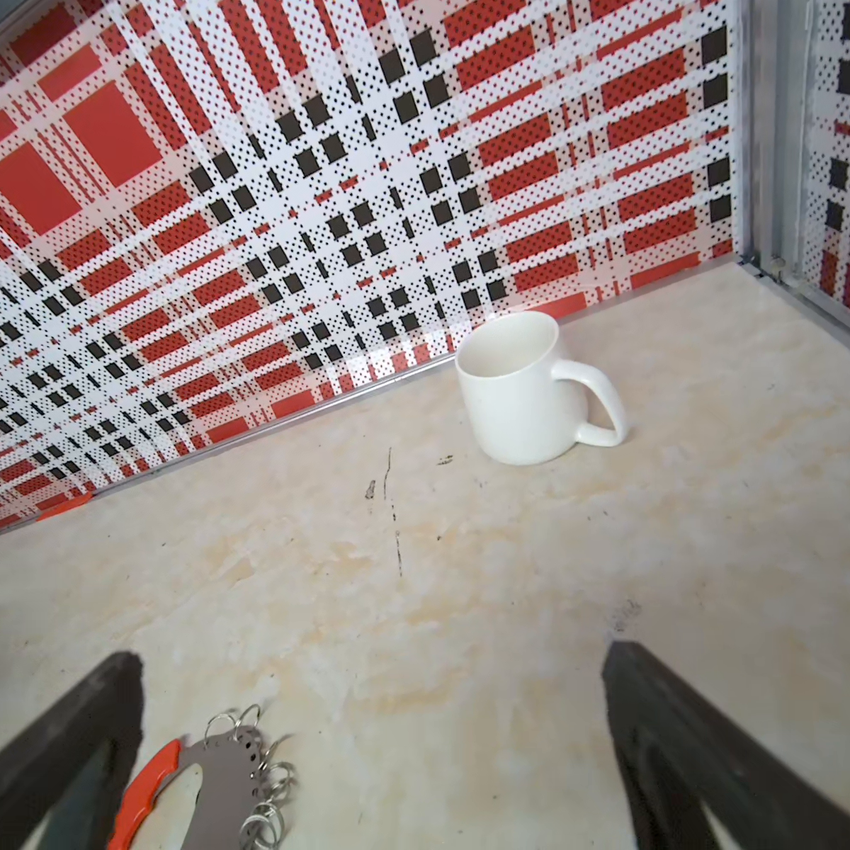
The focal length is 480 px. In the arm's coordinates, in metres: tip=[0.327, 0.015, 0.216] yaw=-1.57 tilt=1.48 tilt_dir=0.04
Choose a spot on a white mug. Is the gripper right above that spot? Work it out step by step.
White mug: pixel (520, 390)
Going straight down, the gripper lands: below the image
Gap right in the image ≈ 0.068 m
Gap up in the image ≈ 0.242 m
Image right, in the arm's axes = (cos(yaw), sin(yaw)) = (cos(-1.57), sin(-1.57)) = (0.001, -1.000)
Image up, in the arm's axes = (-sin(yaw), cos(yaw)) = (1.000, 0.001)
Move = gap right × image right + gap up × image up = 0.068 × (0.001, -1.000) + 0.242 × (1.000, 0.001) = (0.242, -0.068) m
Target = tip + move = (0.327, 0.015) + (0.242, -0.068) = (0.569, -0.053) m
Distance to move = √(0.242² + (-0.068)²) = 0.251 m
Lined up (within 0.02 m)? 0.251 ≥ 0.02, so no
